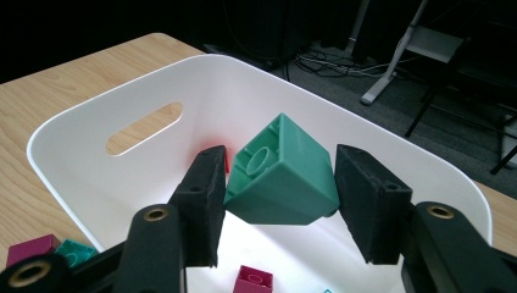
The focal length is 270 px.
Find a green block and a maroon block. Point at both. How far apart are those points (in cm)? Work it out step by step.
Green block: at (281, 175), depth ≈ 8.2 cm
Maroon block: at (255, 276), depth ≈ 24.2 cm
Gap in the image plane ≈ 11.1 cm
Depth gap = 24.2 - 8.2 = 16.0 cm
Total distance = √(gap in the image plane² + depth gap²) = √(11.1² + 16.0²) = 19.5 cm
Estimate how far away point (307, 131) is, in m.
0.25
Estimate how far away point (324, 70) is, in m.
1.95
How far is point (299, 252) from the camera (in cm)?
27.6
